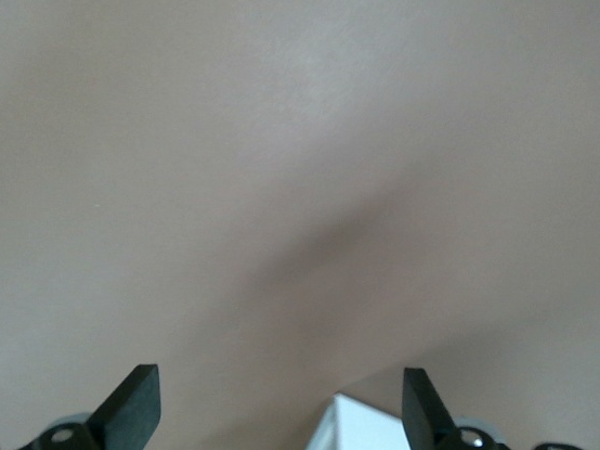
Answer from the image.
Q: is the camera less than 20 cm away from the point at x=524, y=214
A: no
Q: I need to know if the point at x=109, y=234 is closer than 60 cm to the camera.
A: yes
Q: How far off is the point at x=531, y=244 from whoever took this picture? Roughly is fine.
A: 43 cm
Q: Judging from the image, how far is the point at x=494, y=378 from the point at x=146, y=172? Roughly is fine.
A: 45 cm
